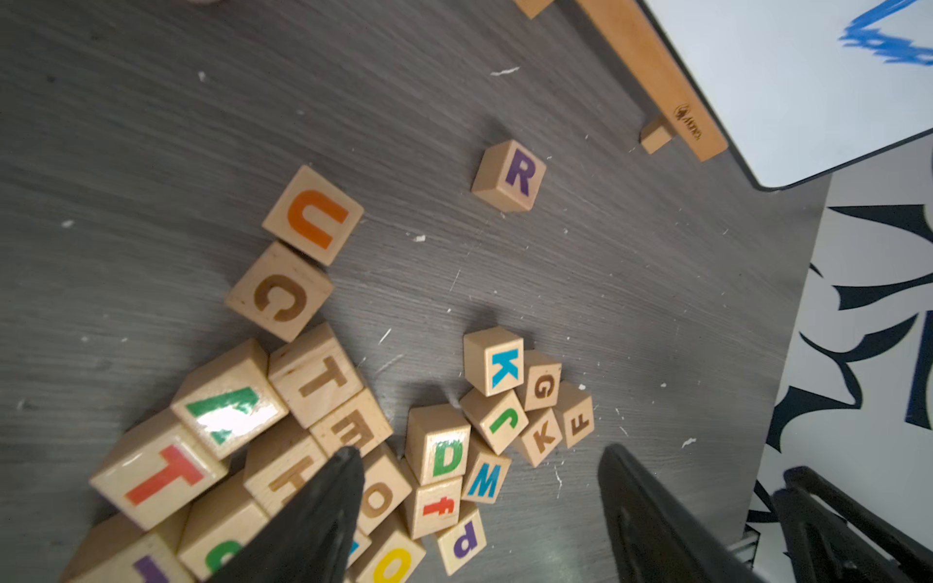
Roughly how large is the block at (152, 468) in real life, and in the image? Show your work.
Real size ~ 3.5 cm
Endpoints: (121, 438), (188, 502)
Size in the image = sqrt((188 - 121)**2 + (502 - 438)**2) = 93 px
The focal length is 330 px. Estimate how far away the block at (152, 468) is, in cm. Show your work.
Distance = focal length * real size / size in the image = 330 * 3.5 / 93 = 12.4 cm
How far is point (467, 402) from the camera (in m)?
0.217
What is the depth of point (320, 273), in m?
0.147
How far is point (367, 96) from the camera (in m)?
0.171
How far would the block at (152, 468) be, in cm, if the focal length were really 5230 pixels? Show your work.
Distance = focal length * real size / size in the image = 5230 * 3.5 / 93 = 196.8 cm
